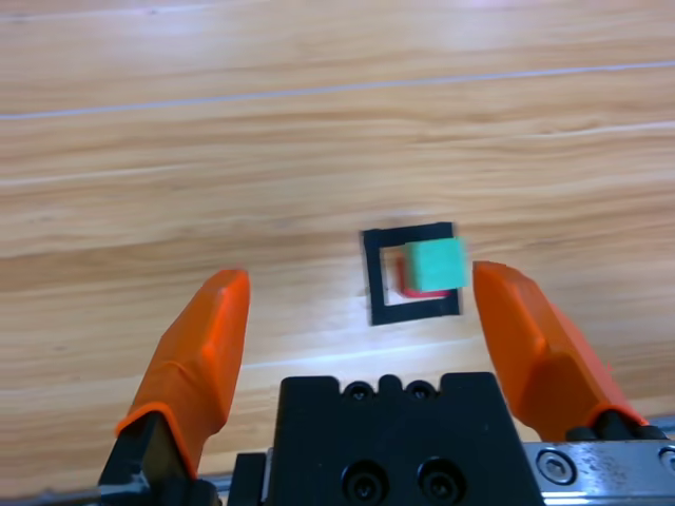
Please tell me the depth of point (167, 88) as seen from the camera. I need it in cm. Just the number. 42.9
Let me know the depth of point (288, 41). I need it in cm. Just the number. 43.5
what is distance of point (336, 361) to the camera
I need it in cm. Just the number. 44.5
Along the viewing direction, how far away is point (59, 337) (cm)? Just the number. 42.8
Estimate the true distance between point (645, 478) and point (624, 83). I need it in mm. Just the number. 523
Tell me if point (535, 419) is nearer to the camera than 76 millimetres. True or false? false
